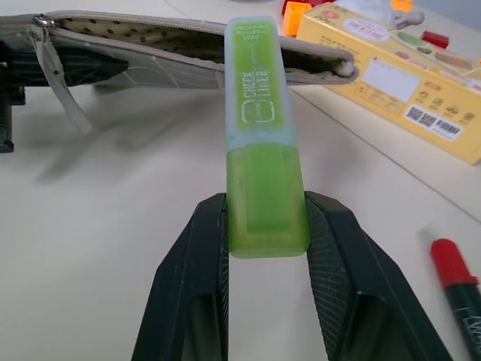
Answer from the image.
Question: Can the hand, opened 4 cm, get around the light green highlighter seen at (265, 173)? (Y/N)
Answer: Y

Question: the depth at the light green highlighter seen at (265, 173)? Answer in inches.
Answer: Roughly 3.7 in

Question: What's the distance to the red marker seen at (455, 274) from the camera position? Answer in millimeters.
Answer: Roughly 185 mm

